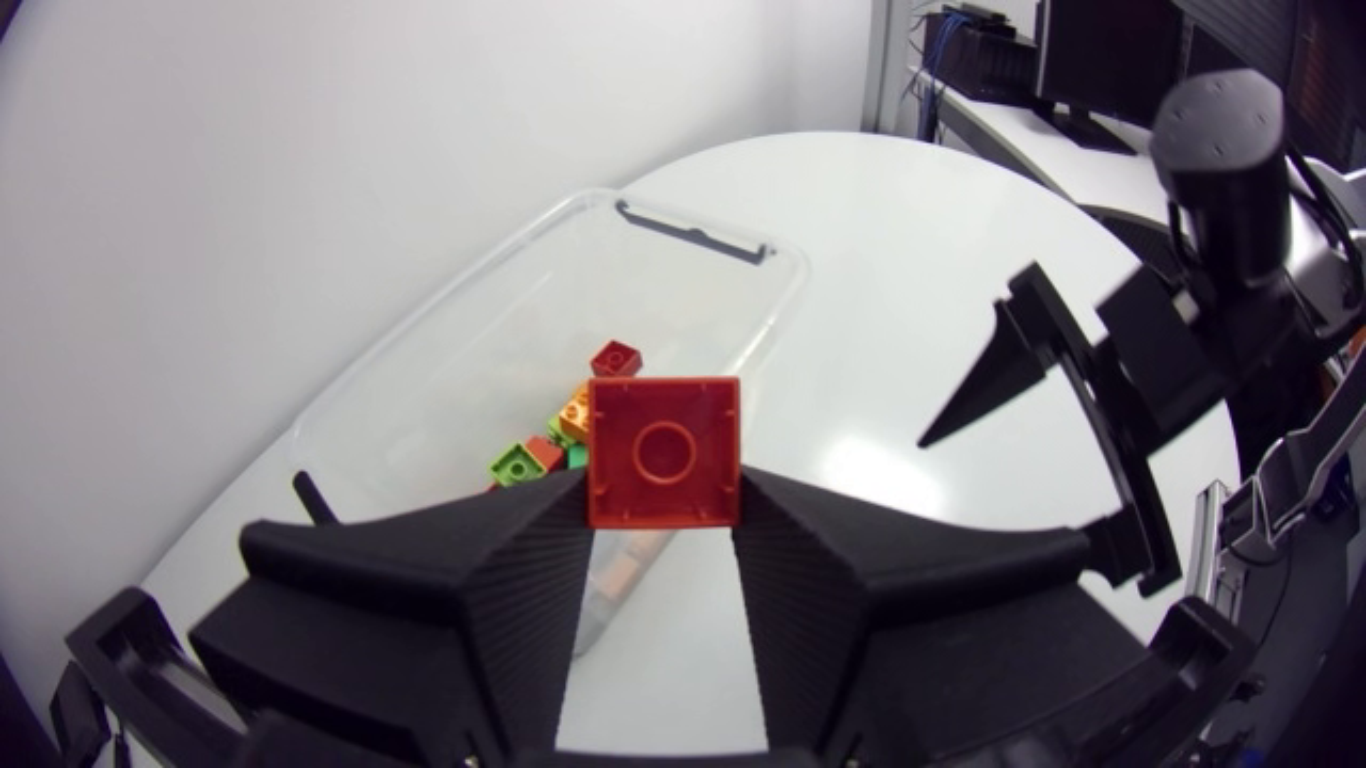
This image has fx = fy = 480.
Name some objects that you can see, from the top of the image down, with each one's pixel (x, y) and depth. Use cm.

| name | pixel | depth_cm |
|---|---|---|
| orange toy brick | [575, 417] | 36.9 |
| clear plastic container | [419, 419] | 28.5 |
| green toy brick | [515, 466] | 33.8 |

